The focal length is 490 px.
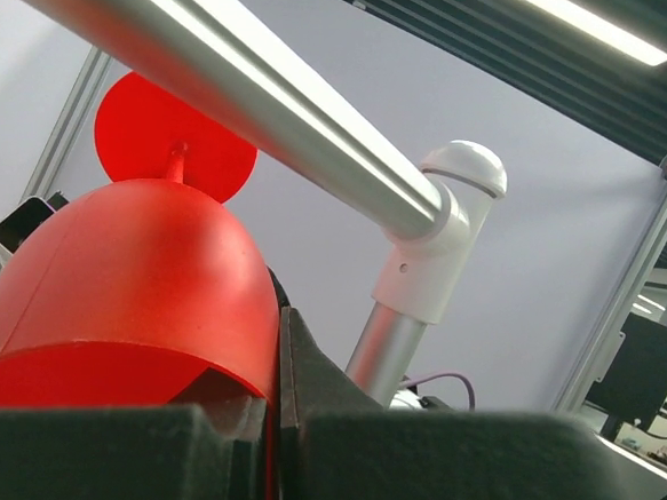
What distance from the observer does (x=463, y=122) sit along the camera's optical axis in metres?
0.913

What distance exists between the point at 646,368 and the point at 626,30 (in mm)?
2170

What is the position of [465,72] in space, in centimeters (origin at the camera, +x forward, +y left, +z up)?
(90.7, -23.3, 31.8)

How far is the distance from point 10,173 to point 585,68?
3.151 m

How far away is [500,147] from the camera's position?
0.925 metres

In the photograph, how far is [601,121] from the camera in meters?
3.145

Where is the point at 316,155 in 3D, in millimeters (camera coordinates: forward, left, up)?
(118, 4, 23)

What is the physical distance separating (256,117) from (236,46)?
0.055ft

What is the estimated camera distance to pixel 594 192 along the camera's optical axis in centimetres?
95.5

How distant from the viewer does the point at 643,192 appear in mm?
969

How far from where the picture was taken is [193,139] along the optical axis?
218 mm

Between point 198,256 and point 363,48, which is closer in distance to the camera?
point 198,256

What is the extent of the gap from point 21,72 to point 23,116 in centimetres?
7.5

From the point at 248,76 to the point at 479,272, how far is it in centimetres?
89.2

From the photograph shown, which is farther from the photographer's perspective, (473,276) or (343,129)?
(473,276)

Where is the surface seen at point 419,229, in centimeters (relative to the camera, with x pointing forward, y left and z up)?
(16.7, -2.8, 0.7)

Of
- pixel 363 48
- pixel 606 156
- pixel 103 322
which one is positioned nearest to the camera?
pixel 103 322

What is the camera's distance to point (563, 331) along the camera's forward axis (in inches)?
37.86

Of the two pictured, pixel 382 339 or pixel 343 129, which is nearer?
pixel 343 129

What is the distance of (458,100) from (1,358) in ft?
3.026

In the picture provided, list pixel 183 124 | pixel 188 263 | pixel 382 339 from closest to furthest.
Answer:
pixel 188 263 < pixel 382 339 < pixel 183 124

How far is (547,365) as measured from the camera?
96.0 cm

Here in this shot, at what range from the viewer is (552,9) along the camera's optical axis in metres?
2.583
